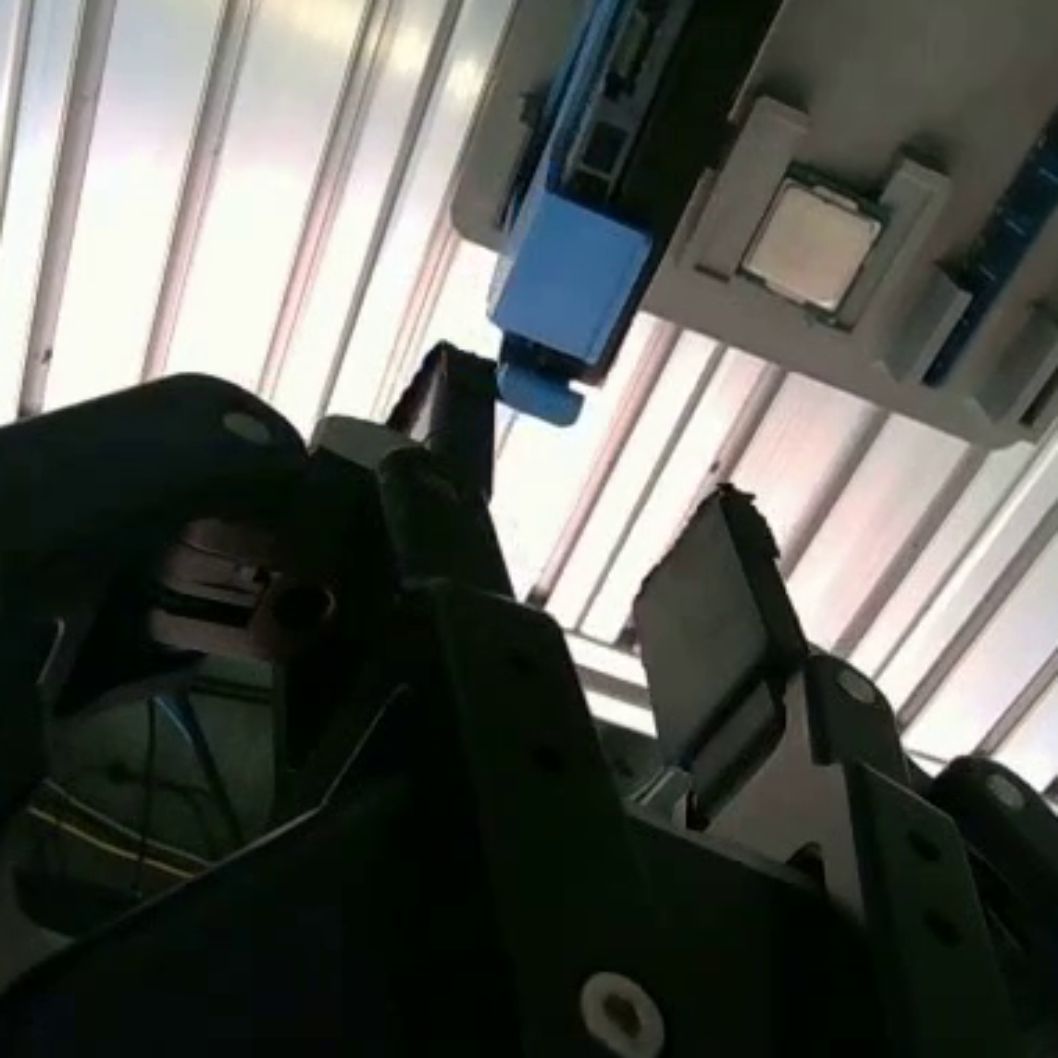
**Question:** How wide is the small silver chip seen at [812, 242], for grasping purposes? Use cm. Number only.
**Answer:** 3.2

**Question:** Along the viewing direction, how far away is the small silver chip seen at [812, 242]? Use cm. Number only.
**Answer:** 33.5

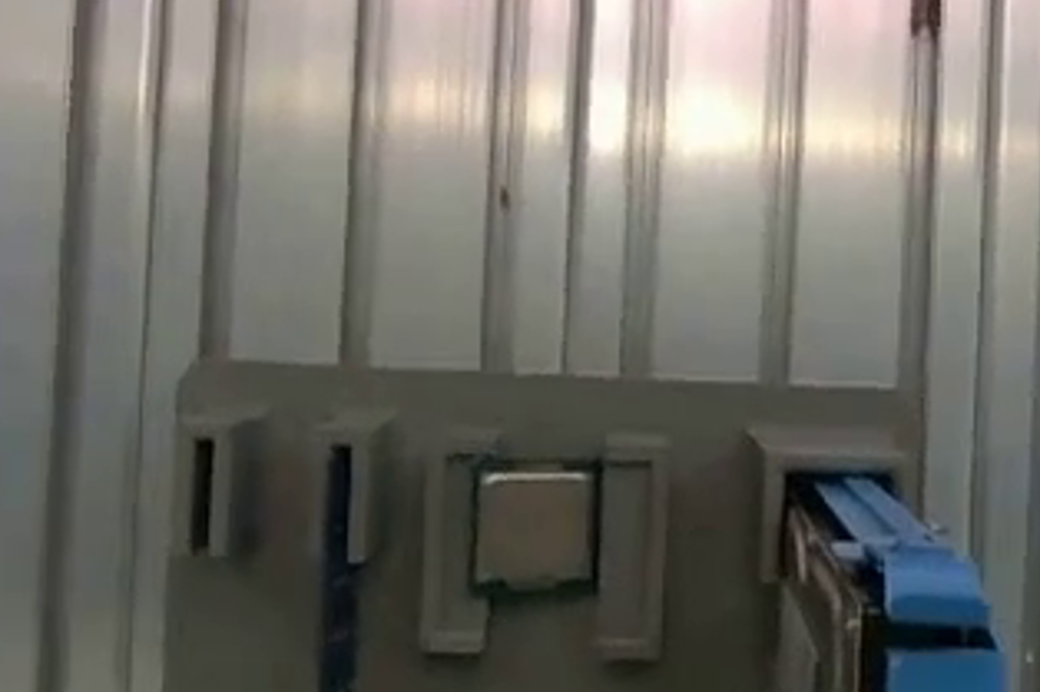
**Question:** Along the viewing direction, how far away is the small silver chip seen at [538, 504]? Use cm. Number only.
**Answer:** 35.7

